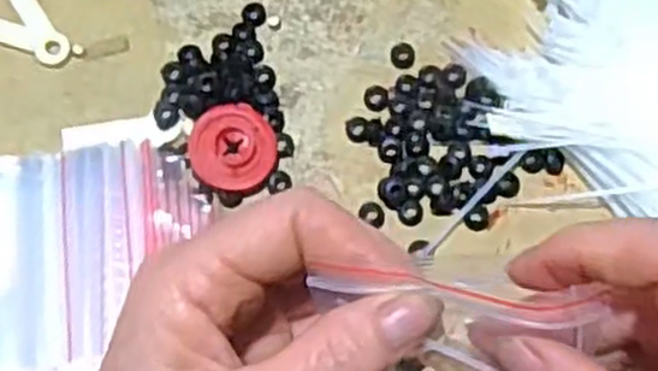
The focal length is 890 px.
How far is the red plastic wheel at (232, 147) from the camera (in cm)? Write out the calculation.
Edge pixels: (232, 103), (232, 202)
Physical size ≈ 3.7 cm
Size in the image = 202 - 103 = 99 px
Distance = focal length · physical size / size in the image = 890 · 3.7 / 99 = 33.3 cm
